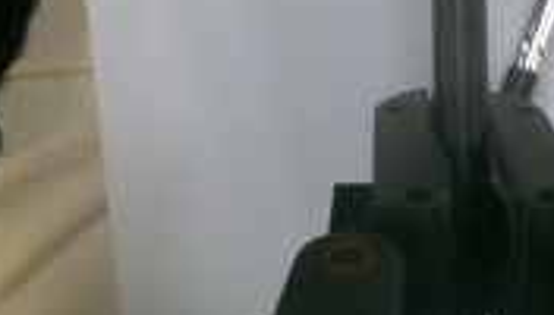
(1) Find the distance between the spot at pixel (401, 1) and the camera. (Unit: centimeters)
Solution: ~17.2 centimeters.
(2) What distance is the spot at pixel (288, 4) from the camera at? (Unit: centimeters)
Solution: ~18.4 centimeters.
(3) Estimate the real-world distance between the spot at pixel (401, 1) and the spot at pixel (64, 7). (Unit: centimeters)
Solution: ~17.9 centimeters.
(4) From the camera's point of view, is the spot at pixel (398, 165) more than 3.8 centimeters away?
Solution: Yes.
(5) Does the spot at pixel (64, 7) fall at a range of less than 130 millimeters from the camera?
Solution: No.
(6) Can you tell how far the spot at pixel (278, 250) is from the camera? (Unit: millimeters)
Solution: ~180 millimeters.
